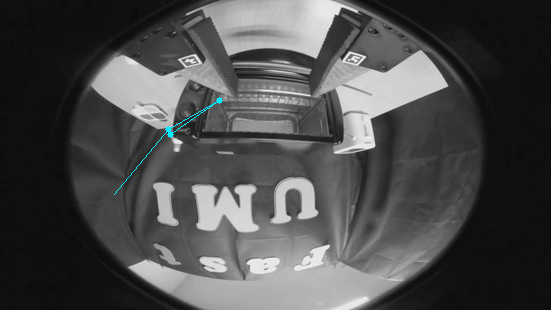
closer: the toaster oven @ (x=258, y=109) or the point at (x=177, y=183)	the toaster oven @ (x=258, y=109)
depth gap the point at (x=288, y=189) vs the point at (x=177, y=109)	21.6 in
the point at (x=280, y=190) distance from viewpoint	29.9 in
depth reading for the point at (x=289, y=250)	28.0 in
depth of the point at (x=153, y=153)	25.9 in
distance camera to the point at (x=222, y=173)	28.2 in
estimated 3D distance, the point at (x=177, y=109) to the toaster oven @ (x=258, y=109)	10.3 in
